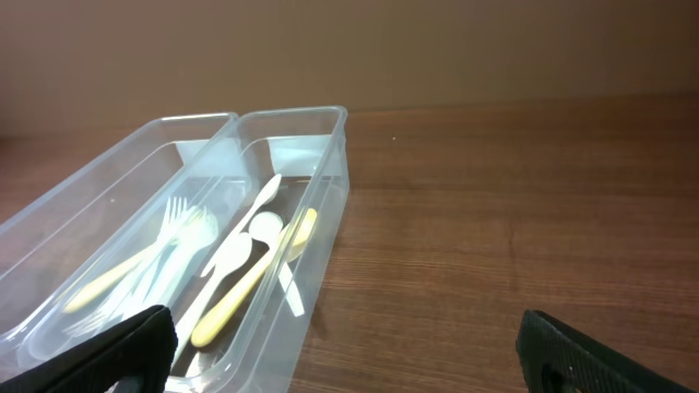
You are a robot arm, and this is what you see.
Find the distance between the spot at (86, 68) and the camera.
~67.9 cm

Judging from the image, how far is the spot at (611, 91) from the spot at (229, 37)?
~60.2 cm

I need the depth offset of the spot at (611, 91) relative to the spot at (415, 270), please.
~20.8 cm

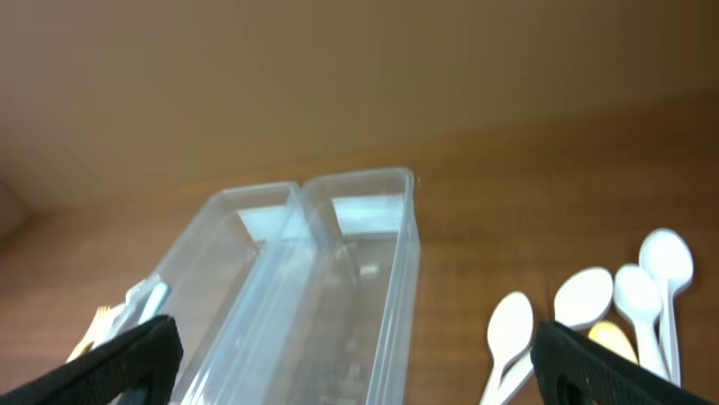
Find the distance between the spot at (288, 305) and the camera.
~42.1 cm

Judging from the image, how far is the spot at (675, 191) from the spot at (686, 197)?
~1.2 cm

